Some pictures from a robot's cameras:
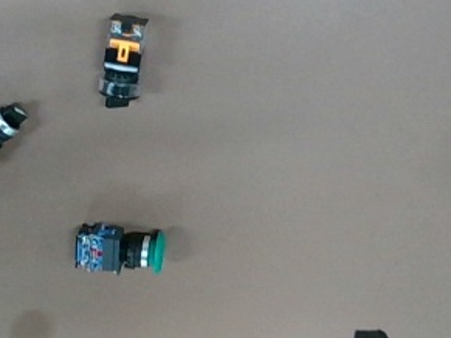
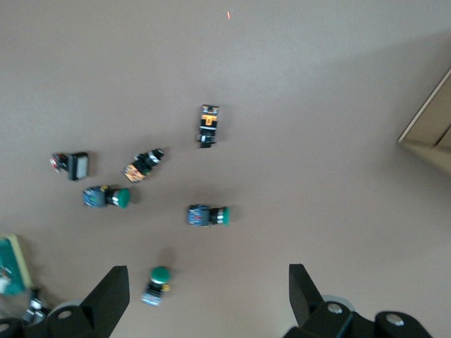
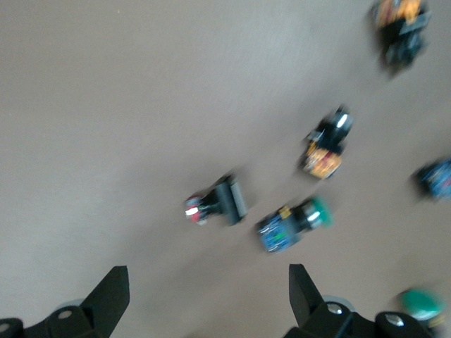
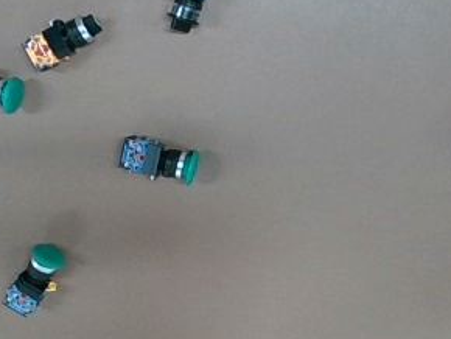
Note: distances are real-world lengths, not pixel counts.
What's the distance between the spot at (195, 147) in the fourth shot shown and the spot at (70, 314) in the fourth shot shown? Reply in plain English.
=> Straight-line distance, the spot at (195, 147) in the fourth shot shown to the spot at (70, 314) in the fourth shot shown: 9.6 in.
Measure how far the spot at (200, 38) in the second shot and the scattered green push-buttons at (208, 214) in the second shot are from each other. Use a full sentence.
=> A string stretched from the spot at (200, 38) in the second shot to the scattered green push-buttons at (208, 214) in the second shot would measure 12.6 in.
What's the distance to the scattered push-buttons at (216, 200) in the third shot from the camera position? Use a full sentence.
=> The scattered push-buttons at (216, 200) in the third shot lies at roughly 11.8 in from the camera.
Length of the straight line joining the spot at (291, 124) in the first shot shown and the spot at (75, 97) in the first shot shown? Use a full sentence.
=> The spot at (291, 124) in the first shot shown and the spot at (75, 97) in the first shot shown sit about 7.6 in from each other.
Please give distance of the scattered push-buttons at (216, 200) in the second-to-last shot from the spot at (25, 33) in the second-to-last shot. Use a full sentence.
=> A string stretched from the scattered push-buttons at (216, 200) in the second-to-last shot to the spot at (25, 33) in the second-to-last shot would measure 10.7 in.
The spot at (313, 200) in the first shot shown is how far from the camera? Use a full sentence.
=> From the lens, the spot at (313, 200) in the first shot shown is about 22.1 in away.
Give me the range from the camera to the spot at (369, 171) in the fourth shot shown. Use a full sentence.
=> The estimated depth of the spot at (369, 171) in the fourth shot shown from the camera is 25.4 in.
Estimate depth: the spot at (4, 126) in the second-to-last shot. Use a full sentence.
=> The image puts the spot at (4, 126) in the second-to-last shot at a depth of 12.0 in.
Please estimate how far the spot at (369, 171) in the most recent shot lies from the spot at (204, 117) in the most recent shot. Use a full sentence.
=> The direct distance between the spot at (369, 171) in the most recent shot and the spot at (204, 117) in the most recent shot works out to 7.3 in.
